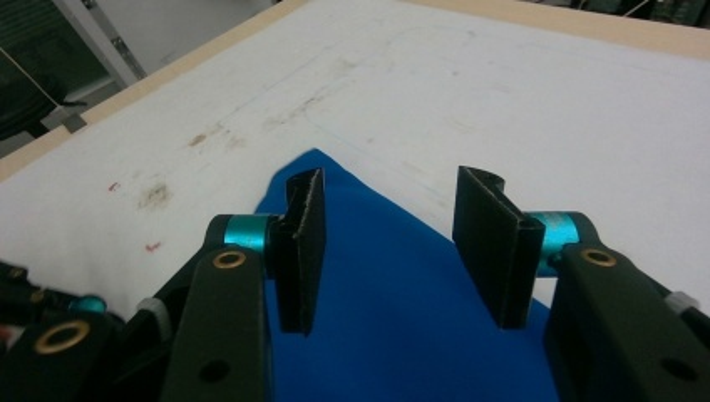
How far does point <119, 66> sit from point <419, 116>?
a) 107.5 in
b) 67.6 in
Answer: b)
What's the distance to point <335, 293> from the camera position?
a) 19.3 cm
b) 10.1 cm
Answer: a)
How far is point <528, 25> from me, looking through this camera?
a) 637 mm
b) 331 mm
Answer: b)
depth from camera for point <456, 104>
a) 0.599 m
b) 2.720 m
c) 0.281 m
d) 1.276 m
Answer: c)
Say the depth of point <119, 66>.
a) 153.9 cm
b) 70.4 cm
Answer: a)
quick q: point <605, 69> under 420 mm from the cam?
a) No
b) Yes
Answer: b)
